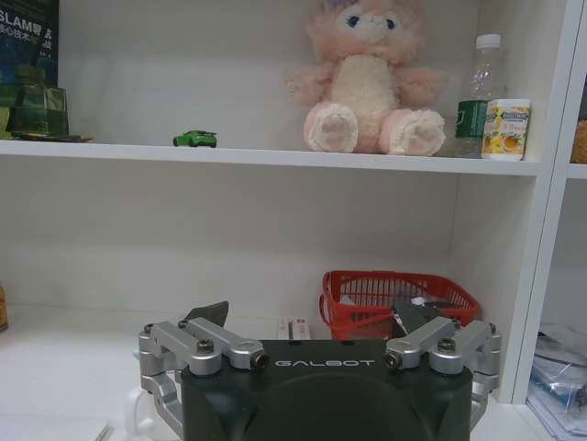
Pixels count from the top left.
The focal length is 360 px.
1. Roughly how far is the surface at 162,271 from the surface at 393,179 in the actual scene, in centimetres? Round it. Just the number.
51
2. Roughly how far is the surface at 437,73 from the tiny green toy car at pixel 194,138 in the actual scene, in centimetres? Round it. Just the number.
38
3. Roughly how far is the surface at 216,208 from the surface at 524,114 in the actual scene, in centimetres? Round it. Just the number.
53
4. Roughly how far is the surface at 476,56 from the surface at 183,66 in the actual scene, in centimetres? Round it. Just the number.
50
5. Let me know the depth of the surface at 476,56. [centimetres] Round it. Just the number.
54
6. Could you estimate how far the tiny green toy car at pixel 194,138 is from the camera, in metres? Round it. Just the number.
0.51
